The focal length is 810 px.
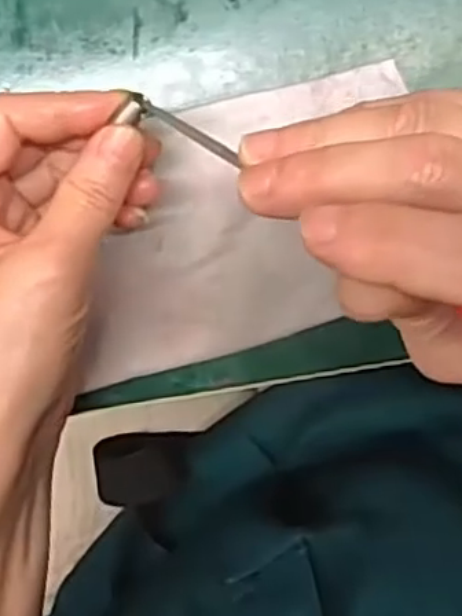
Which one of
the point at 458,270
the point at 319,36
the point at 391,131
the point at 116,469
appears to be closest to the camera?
the point at 458,270

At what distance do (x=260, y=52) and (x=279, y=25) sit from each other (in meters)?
0.012

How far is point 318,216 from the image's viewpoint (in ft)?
0.546

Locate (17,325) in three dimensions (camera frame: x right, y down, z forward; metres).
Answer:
(-0.059, 0.004, 0.228)

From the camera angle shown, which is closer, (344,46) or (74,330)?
(74,330)

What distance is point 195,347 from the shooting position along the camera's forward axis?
0.288 m

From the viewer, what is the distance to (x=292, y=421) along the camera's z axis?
1.412 feet

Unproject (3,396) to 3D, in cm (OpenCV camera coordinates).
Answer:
(-6.2, 2.3, 23.0)

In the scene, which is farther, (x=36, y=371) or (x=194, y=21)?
(x=194, y=21)

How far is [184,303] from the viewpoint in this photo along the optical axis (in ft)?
0.935

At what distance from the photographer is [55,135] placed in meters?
0.240

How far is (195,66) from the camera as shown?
276mm

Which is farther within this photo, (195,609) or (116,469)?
(116,469)

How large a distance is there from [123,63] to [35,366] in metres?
0.112

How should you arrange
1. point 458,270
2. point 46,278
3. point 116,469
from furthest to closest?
point 116,469 > point 46,278 > point 458,270

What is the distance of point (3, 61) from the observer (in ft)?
0.913

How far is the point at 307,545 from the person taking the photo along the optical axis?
23.9 cm

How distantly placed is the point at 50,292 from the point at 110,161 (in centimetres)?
4.2

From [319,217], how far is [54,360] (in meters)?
0.101

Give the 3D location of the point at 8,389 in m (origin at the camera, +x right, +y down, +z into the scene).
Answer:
(-0.061, 0.021, 0.230)

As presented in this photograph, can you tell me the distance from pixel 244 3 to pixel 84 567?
0.976 ft

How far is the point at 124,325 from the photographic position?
28.8cm

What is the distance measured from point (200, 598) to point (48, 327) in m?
0.087
